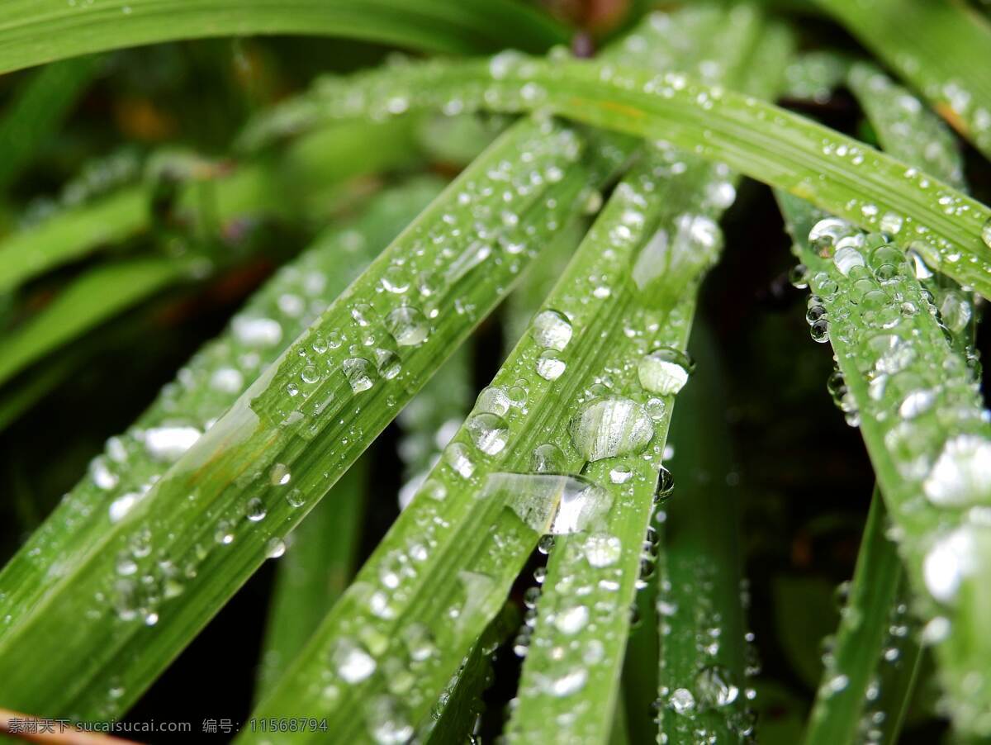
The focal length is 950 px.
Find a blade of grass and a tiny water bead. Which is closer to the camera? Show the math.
Blade of grass: at (312, 574), depth ≈ 7.8 cm
Tiny water bead: at (610, 428), depth ≈ 5.2 cm
Depths: 5.2 < 7.8
Closer to the camera: tiny water bead
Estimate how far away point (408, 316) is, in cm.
5.5
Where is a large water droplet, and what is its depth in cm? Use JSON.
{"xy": [550, 500], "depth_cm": 4.9}
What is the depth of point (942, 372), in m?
0.047
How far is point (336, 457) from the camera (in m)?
0.051
